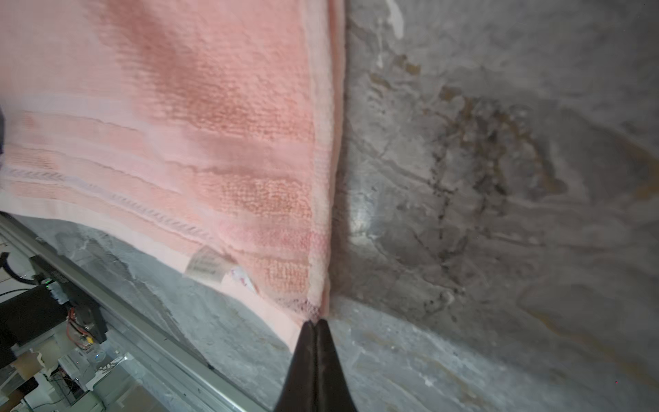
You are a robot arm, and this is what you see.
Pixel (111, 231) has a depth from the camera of 178 millimeters.
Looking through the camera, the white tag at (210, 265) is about 131 millimeters away.
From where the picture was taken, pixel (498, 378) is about 87 millimeters away.
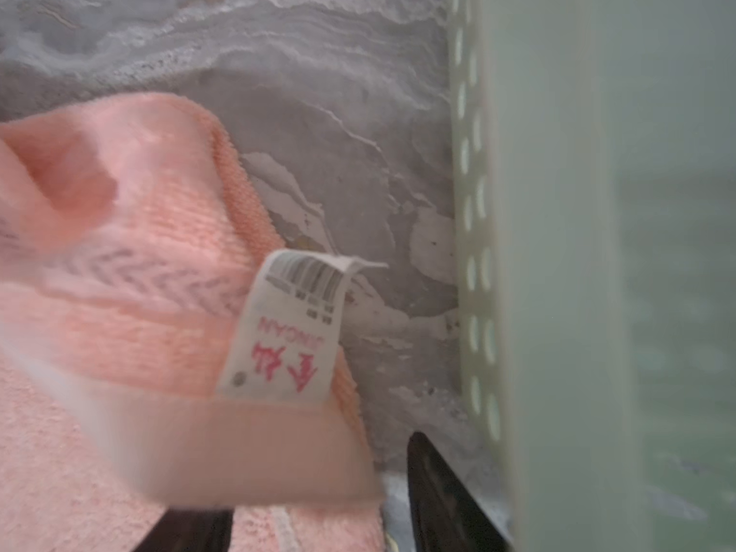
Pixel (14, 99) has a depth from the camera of 121 millimeters.
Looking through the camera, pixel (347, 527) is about 106 millimeters away.
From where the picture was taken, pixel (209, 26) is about 120 millimeters away.
